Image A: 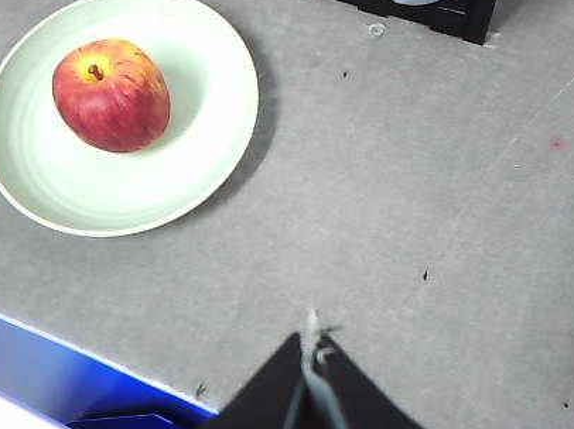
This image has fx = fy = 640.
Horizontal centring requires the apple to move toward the right.
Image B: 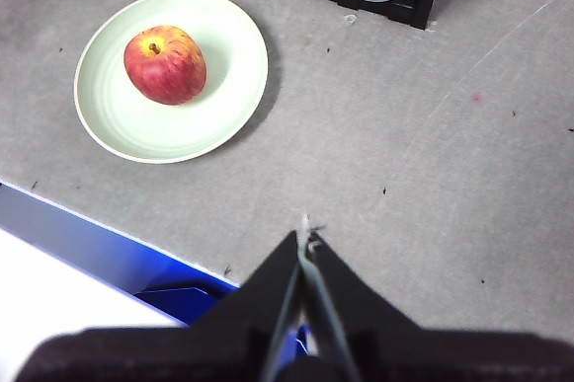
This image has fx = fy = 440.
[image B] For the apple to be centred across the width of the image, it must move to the right.
